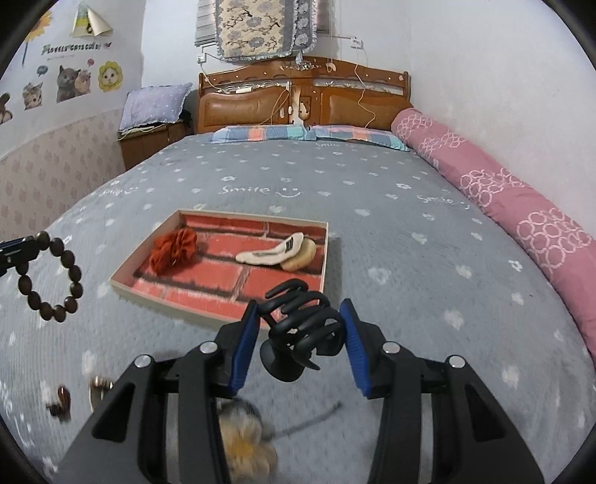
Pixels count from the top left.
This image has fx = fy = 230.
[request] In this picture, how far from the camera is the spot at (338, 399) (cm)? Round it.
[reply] Somewhere near 20 cm.
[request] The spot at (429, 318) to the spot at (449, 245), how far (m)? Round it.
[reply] Just about 0.23 m.
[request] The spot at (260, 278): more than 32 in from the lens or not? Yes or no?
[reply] no
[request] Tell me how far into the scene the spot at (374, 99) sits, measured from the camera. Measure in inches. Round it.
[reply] Roughly 58 in from the viewpoint.
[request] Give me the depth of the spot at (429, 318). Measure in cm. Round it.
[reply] Close to 28 cm.
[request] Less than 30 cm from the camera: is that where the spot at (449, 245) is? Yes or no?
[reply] no
